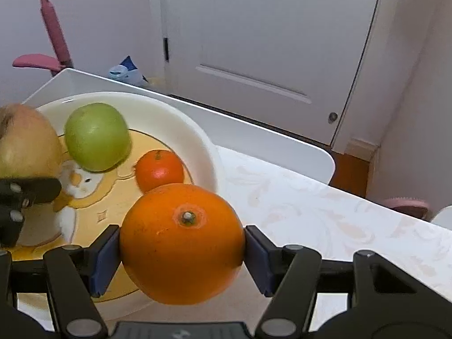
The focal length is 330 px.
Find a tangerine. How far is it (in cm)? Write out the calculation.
Position in the image: (159, 169)
Edge pixels: (135, 175), (182, 162)
Size in the image = √((182 - 135)² + (175 - 162)²) = 49 px
Real size ≈ 3.6 cm
Depth = focal length · real size / size in the image = 330 · 3.6 / 49 = 24.2 cm
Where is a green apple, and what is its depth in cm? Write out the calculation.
Position in the image: (96, 135)
Edge pixels: (87, 104), (107, 171)
Size in the image = √((107 - 87)² + (171 - 104)²) = 70 px
Real size ≈ 5.4 cm
Depth = focal length · real size / size in the image = 330 · 5.4 / 70 = 25.5 cm
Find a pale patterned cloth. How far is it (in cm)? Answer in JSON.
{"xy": [353, 217], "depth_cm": 23.2}
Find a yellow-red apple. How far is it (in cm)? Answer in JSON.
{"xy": [15, 142], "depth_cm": 18.9}
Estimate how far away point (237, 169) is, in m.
0.27
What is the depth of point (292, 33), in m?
1.03
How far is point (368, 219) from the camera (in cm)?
23.0
